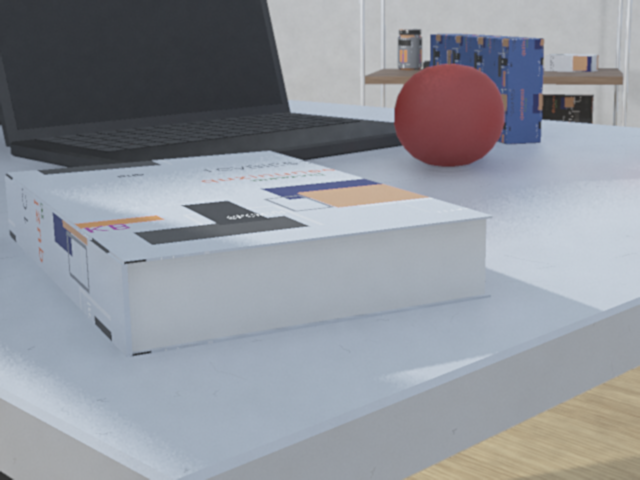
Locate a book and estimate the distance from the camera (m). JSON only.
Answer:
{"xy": [239, 246], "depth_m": 0.361}

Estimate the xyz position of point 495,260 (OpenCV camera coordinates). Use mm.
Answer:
(81, 9, 473)

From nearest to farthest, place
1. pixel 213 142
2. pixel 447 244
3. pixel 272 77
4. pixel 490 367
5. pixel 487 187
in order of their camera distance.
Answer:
pixel 490 367
pixel 447 244
pixel 487 187
pixel 213 142
pixel 272 77

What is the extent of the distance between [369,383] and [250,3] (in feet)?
2.461

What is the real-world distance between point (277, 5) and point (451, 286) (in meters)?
3.999

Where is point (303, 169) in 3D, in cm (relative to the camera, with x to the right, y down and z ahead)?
(-0.8, -3.6, 52.8)

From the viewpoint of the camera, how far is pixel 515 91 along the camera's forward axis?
0.847 metres

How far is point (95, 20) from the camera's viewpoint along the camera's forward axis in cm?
89.7

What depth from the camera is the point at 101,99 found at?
89.0 centimetres

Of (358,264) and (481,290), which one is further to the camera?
(481,290)

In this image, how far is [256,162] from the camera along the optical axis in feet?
1.820

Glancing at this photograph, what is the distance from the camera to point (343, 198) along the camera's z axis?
17.62 inches

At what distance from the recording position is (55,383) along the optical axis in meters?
0.326

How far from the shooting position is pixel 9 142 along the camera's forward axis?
2.726 ft

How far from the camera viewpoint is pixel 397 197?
44.8 cm

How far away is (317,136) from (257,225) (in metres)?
0.446

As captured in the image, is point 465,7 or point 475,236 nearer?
point 475,236

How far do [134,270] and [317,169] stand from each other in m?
0.197
